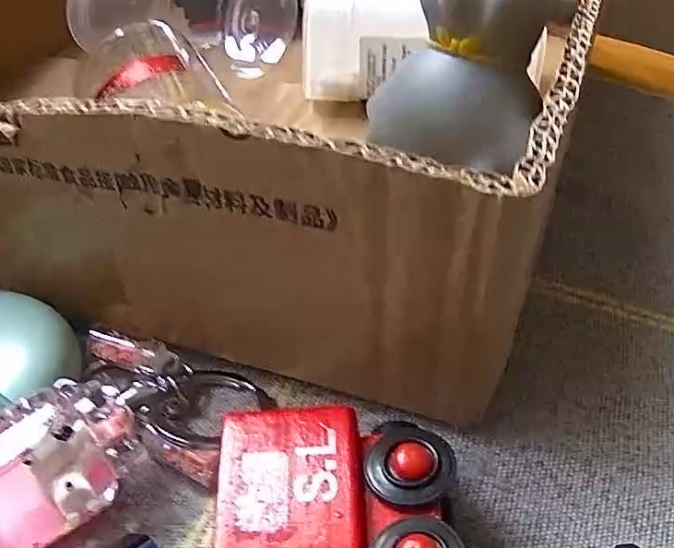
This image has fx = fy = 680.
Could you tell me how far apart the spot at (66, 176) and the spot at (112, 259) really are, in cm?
2.6
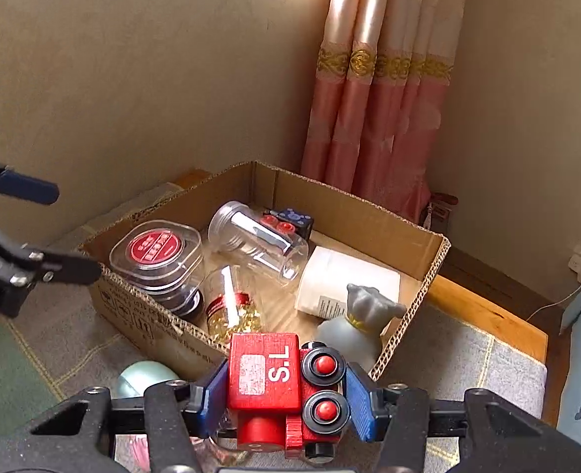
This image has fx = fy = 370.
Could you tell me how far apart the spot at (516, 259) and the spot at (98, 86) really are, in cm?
141.2
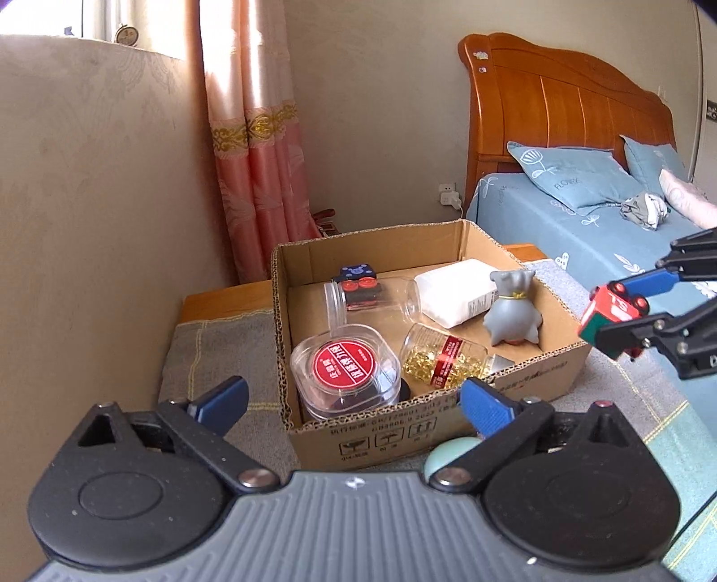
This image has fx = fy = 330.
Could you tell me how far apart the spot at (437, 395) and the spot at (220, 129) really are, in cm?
59.2
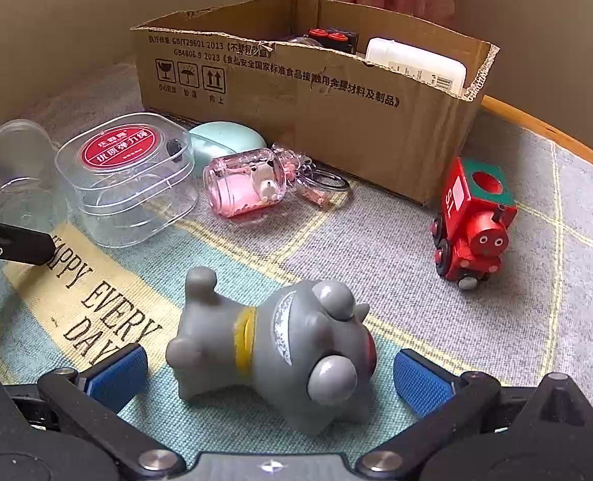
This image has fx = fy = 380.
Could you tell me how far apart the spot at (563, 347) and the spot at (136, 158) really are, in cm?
25.0
